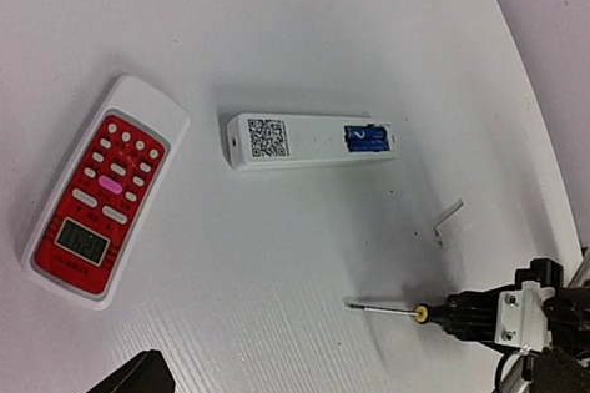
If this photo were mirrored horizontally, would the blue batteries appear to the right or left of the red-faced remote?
left
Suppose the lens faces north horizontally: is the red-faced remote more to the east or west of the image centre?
west
